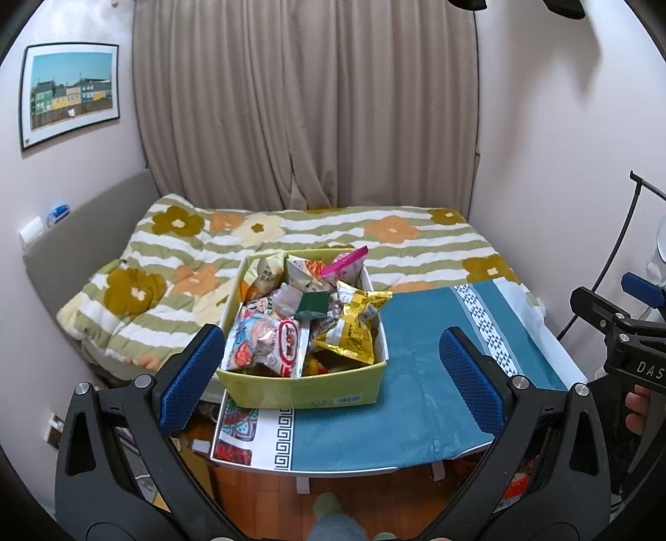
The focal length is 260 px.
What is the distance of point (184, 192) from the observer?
142.0 cm

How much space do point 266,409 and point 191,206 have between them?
1360 mm

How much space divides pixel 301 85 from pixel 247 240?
0.859 m

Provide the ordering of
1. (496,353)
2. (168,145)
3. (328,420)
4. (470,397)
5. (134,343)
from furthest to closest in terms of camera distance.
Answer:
(168,145)
(134,343)
(496,353)
(328,420)
(470,397)

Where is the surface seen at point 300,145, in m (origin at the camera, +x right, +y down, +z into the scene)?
(-0.183, -0.608, 1.305)

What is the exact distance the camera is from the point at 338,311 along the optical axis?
1.390 ft

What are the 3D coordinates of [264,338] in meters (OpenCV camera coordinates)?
(-0.101, 0.118, 0.349)

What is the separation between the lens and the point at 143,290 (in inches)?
33.41

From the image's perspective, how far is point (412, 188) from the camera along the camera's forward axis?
1538 millimetres

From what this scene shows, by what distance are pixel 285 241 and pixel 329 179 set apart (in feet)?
1.639

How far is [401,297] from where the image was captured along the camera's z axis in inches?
24.75

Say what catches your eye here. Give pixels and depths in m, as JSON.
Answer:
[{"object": "gold packet", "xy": [354, 323], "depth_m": 0.354}, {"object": "pink packet", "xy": [344, 266], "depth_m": 0.515}, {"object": "yellow-green cardboard box", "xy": [304, 389], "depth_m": 0.341}, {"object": "red-and-white packet", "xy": [266, 346], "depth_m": 0.345}, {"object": "teal cloth", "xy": [416, 395], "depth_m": 0.399}]

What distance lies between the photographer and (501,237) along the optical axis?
1.235 meters

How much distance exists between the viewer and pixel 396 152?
4.701 ft

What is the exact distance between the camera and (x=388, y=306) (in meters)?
0.606

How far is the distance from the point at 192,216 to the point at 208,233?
174 millimetres

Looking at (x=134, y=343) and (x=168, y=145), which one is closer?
(x=134, y=343)

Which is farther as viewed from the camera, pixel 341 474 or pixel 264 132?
pixel 264 132
